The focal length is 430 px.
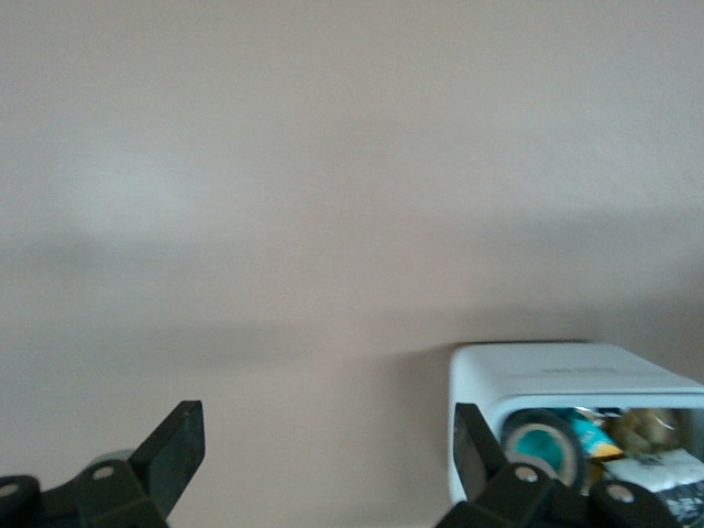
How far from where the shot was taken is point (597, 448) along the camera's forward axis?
25.3 centimetres

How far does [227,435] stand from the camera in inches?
14.41

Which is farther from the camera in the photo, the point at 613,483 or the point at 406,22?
the point at 406,22

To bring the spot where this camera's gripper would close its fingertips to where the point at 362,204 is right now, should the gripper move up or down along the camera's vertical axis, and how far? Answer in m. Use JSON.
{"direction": "up", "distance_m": 0.114}

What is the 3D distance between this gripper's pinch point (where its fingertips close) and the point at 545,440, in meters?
0.157

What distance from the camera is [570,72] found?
12.78 inches

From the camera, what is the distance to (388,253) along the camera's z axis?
344mm

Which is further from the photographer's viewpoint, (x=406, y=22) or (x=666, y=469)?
(x=406, y=22)

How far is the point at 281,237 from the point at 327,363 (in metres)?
0.112

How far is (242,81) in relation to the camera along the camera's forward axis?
0.330 metres

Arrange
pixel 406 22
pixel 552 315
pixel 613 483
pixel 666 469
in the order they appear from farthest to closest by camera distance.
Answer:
1. pixel 552 315
2. pixel 406 22
3. pixel 666 469
4. pixel 613 483

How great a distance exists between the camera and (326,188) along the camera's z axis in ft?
1.112

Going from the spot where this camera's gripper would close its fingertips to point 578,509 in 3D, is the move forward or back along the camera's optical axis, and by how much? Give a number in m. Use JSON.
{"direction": "back", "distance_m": 0.066}

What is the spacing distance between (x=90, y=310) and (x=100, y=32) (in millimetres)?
222

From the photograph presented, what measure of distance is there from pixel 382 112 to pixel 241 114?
0.110 meters

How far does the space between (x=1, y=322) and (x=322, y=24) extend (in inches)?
14.26

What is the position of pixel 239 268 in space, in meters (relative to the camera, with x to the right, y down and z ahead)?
(-0.095, 0.000, 0.348)

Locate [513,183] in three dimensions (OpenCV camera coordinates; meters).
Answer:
(0.124, -0.068, 0.336)

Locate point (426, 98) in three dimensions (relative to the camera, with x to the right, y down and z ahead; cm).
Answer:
(5.5, -13.2, 32.9)

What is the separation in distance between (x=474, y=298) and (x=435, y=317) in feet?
0.116

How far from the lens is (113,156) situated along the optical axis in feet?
1.113

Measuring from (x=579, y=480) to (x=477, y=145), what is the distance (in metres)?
0.238

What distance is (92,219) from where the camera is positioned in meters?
0.346

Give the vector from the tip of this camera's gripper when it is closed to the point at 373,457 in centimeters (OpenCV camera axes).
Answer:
(2.6, 10.0, 20.1)

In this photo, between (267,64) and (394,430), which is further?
(394,430)

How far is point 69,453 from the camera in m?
0.372

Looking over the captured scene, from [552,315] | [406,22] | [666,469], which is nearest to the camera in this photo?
[666,469]
